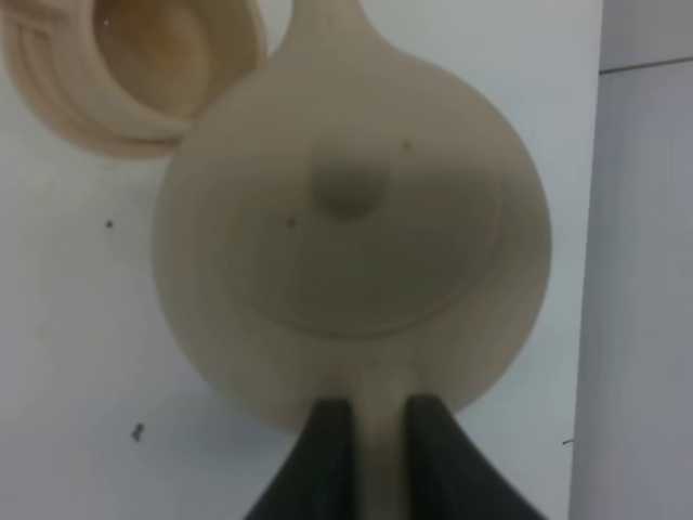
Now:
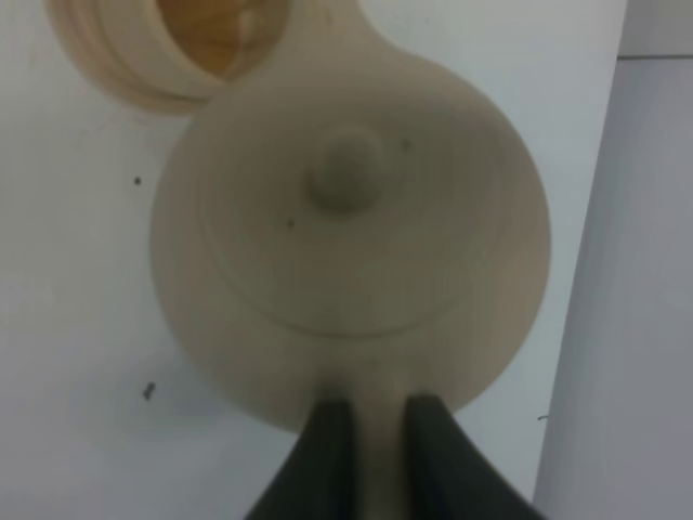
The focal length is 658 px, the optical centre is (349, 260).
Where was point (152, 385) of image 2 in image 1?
[140, 426]
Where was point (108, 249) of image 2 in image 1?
[84, 292]
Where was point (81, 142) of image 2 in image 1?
[50, 191]
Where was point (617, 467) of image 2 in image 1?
[652, 488]
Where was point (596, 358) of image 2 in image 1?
[617, 375]
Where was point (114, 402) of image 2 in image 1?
[101, 444]
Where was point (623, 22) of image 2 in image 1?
[603, 36]
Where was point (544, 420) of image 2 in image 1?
[569, 445]
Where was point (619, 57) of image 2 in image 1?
[605, 71]
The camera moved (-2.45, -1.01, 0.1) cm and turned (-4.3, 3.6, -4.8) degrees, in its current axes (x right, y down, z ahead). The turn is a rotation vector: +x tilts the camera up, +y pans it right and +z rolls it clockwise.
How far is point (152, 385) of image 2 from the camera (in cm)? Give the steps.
Match in image 1: (140, 426)
Lens distortion: small
Without the rotation = (140, 426) rotated by (4.3, -3.6, 4.8) degrees = (86, 358)
Shift in x = 86 - 152 = -66 px
Pixels from centre = 86 - 349 = -263 px
Depth = (focal length * move right - pixels from centre * move ahead) / shift = (658 * (-2.45) - (-263) * 0.1) / (-66) = (-1612.1 - (-26.3)) / (-66) = -1585.8 / (-66) = 24.0 cm
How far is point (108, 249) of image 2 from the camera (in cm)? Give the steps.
Match in image 1: (84, 292)
Lens distortion: small
Without the rotation = (84, 292) rotated by (4.3, -3.6, 4.8) degrees = (35, 218)
Shift in x = 35 - 108 = -73 px
Pixels from centre = 35 - 349 = -314 px
Depth = (focal length * move right - pixels from centre * move ahead) / shift = (658 * (-2.45) - (-314) * 0.1) / (-73) = (-1612.1 - (-31.4)) / (-73) = -1580.7 / (-73) = 21.7 cm
